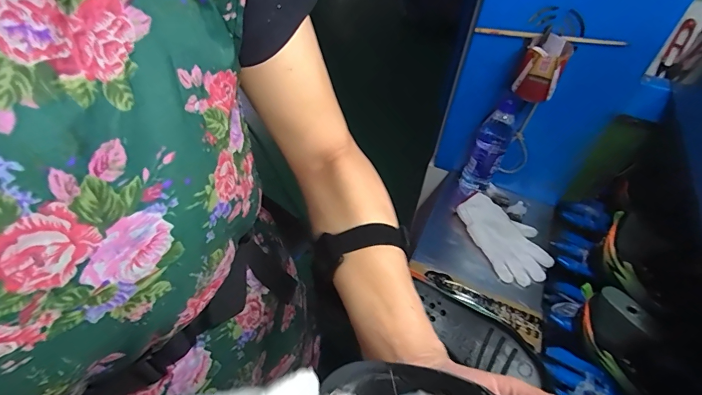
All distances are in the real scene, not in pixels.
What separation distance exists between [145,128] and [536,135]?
0.846 m

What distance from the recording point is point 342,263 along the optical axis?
324 millimetres

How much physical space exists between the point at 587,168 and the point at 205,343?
788 millimetres

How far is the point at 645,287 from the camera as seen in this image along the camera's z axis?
675 mm

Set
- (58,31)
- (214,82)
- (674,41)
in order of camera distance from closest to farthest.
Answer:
(58,31) → (214,82) → (674,41)

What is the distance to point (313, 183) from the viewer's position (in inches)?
14.51

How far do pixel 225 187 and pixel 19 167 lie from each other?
111mm

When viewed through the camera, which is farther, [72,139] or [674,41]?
[674,41]

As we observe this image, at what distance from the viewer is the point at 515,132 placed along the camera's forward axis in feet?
2.526

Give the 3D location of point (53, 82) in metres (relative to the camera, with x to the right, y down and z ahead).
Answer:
(-0.110, -0.042, 0.146)

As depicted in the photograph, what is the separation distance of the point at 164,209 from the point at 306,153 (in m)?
0.174

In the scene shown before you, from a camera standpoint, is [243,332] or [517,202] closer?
[243,332]

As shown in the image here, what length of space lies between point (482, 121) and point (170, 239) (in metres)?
0.707

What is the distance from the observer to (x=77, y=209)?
0.165m

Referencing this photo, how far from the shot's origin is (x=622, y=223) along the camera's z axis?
2.353 feet

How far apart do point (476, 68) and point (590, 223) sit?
17.21 inches

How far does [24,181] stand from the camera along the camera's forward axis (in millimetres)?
147

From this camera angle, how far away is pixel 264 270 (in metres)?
0.414

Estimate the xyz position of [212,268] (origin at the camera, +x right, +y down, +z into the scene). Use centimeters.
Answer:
(-9.3, 4.8, 26.4)

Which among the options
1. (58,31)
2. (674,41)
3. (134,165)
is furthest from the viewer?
(674,41)

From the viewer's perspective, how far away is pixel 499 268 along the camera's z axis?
28.54 inches

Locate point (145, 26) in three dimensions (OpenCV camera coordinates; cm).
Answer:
(-9.0, -7.5, 17.2)

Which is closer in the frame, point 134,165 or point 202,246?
point 134,165
